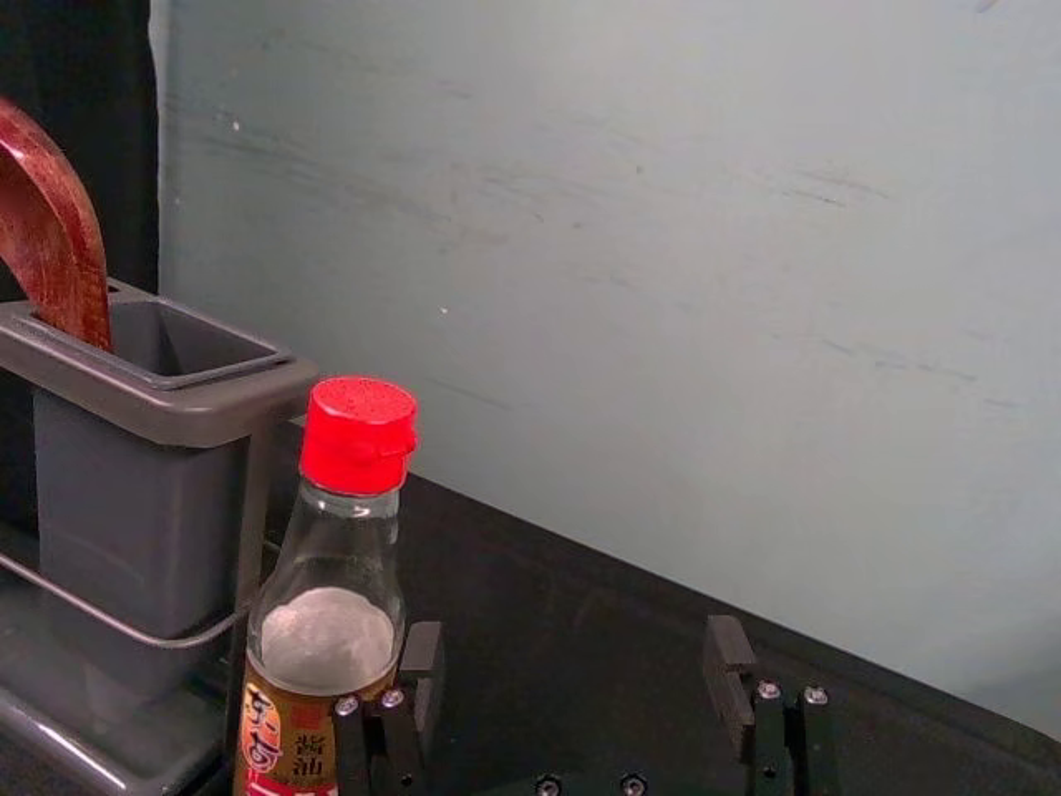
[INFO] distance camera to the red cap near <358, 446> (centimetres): 16.6
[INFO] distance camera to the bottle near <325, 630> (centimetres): 18.5
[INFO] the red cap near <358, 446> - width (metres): 0.029
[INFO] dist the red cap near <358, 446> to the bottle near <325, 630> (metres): 0.059
